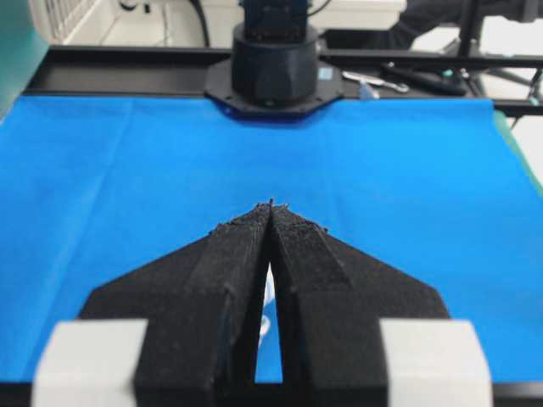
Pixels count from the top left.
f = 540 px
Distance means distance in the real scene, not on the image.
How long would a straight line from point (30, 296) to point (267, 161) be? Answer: 57.5 cm.
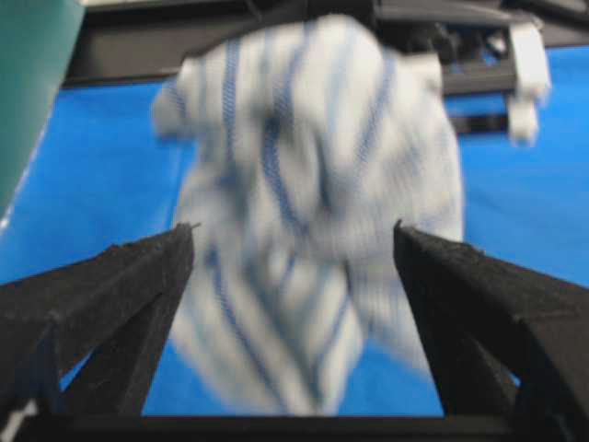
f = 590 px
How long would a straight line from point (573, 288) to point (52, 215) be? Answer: 55.0 cm.
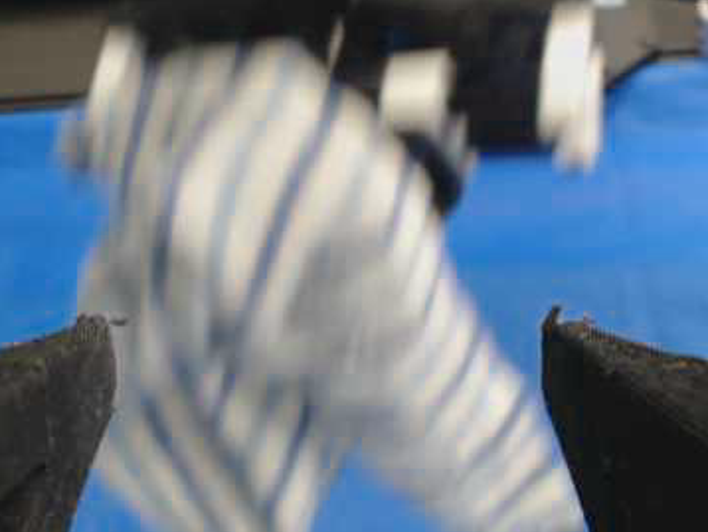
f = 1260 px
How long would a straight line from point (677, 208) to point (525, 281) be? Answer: 9.3 cm.
